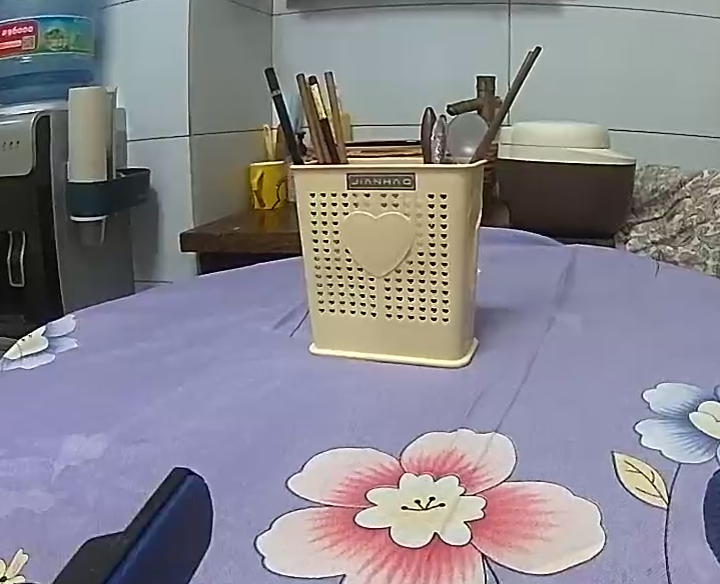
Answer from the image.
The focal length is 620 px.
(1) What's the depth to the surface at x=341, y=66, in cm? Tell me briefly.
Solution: The depth is 145.5 cm.
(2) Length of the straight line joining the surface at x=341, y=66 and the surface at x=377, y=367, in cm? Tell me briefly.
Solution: It's about 115.4 cm.
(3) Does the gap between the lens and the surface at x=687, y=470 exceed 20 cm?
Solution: yes
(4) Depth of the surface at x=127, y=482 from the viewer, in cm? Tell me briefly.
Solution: 32.8 cm or so.
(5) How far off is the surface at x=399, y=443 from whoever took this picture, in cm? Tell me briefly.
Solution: Around 36.6 cm.
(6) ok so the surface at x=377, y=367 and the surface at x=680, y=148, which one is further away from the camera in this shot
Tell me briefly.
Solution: The surface at x=680, y=148 is the farther one.
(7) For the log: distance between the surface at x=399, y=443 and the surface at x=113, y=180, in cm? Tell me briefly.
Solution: Around 87.1 cm, point to point.
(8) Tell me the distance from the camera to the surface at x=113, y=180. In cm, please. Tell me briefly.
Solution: Estimated at 103.9 cm.
